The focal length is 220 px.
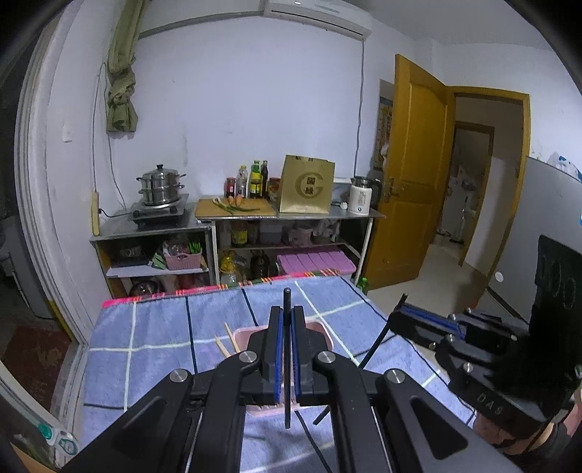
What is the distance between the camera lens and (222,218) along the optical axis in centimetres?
109.9

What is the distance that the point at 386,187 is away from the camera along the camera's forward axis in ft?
4.618

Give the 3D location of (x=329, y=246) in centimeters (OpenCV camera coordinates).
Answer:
(33.2, -7.0, 179.2)

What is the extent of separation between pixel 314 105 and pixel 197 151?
90.1cm

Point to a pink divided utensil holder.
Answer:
(324, 333)

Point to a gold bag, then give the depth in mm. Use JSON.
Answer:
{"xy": [307, 189], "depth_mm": 1197}

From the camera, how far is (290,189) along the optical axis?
1.189 m

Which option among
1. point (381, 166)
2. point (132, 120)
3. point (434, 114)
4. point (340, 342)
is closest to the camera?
point (340, 342)

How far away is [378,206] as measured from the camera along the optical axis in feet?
4.757

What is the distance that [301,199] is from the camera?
122.7 cm

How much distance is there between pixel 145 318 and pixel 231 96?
1430 mm

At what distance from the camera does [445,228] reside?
3.135m

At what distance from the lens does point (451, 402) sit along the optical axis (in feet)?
1.011

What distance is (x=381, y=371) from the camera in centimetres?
41.1

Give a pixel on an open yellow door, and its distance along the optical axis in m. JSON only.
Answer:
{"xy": [411, 175], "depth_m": 1.443}

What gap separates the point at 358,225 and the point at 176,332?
1522 mm

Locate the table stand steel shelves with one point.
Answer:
[233,222]

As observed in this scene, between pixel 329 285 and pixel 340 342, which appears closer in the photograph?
pixel 340 342

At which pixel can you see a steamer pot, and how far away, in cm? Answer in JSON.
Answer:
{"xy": [160, 186], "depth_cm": 105.5}

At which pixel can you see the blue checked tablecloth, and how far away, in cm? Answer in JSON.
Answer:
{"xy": [146, 346], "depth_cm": 40.4}

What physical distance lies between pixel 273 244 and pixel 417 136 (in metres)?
1.367

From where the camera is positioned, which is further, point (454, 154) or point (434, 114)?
point (454, 154)

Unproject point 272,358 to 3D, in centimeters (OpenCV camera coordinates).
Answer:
(-0.6, 4.0, 8.0)
